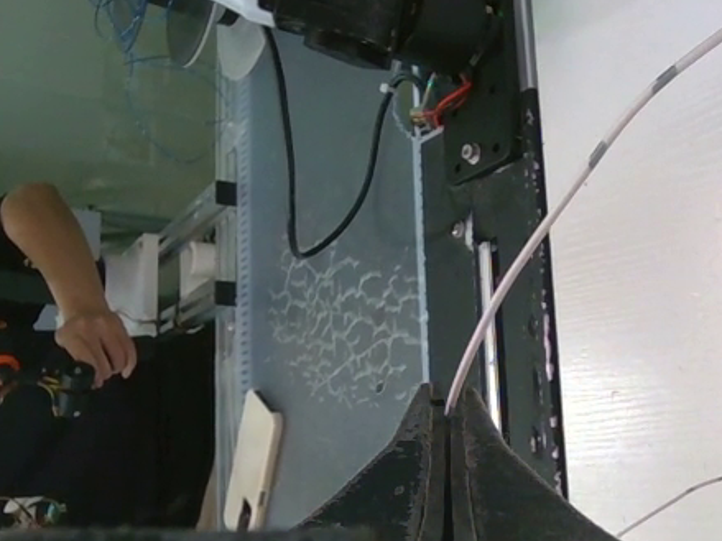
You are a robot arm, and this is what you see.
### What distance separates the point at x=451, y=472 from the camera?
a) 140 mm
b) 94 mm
b)

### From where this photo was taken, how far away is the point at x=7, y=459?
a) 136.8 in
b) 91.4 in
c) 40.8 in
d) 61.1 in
c)

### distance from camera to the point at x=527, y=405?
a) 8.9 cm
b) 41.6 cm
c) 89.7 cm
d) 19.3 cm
b)

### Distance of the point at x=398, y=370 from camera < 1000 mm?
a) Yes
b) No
a)

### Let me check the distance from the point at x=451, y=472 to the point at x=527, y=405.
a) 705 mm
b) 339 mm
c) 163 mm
b)

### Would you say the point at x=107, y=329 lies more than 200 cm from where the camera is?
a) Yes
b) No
b)

